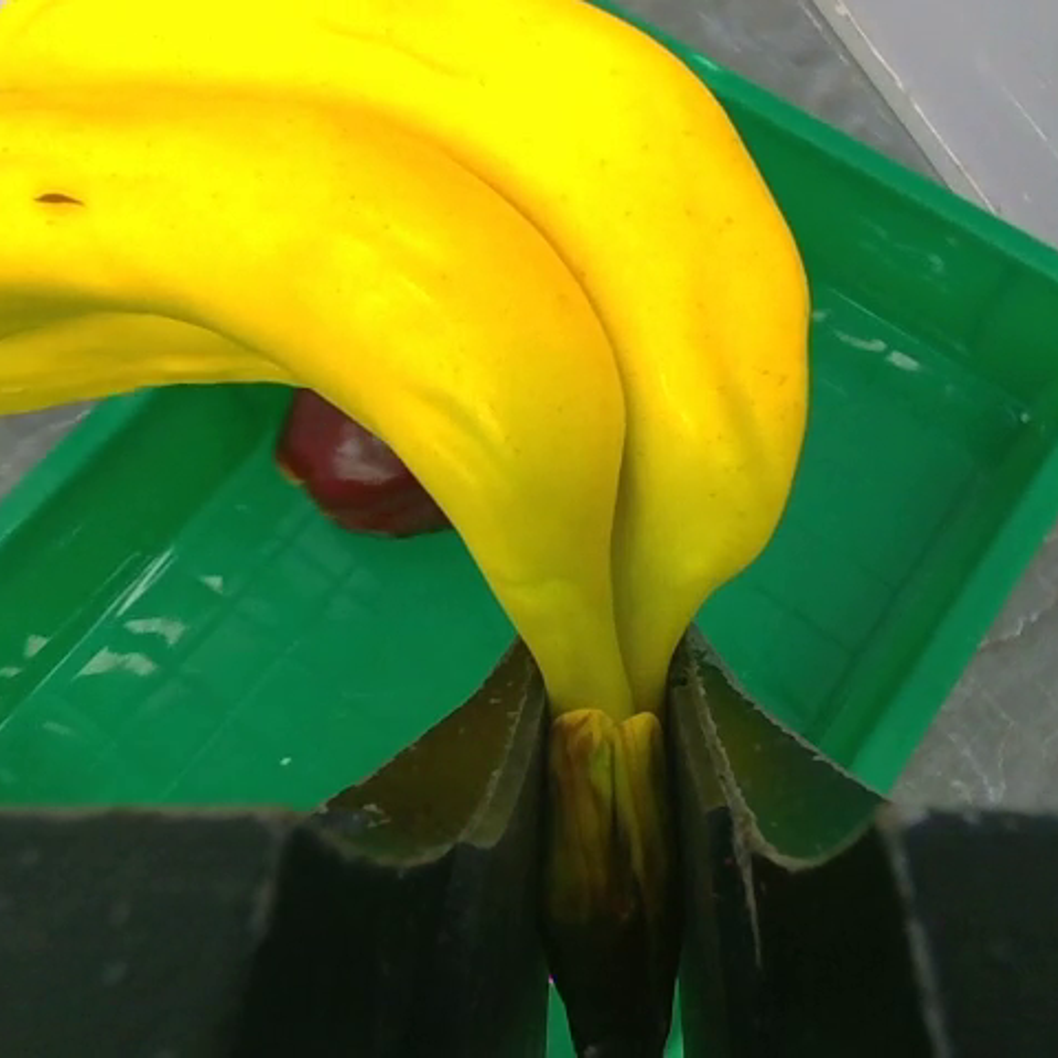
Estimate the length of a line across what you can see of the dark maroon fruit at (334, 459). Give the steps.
Physical size ≈ 5.1 cm
Edge pixels: (289, 413), (410, 535)
Apparent size = sqrt((410 - 289)^2 + (535 - 413)^2) = 172 px
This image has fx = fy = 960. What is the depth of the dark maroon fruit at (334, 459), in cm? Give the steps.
Depth = focal length * physical size / apparent size = 960 * 5.1 / 172 = 28.5 cm
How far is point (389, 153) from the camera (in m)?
0.109
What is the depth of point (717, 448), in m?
0.113
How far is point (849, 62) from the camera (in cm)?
40.4
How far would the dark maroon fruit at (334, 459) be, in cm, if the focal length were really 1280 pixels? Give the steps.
Depth = focal length * physical size / apparent size = 1280 * 5.1 / 172 = 38.0 cm
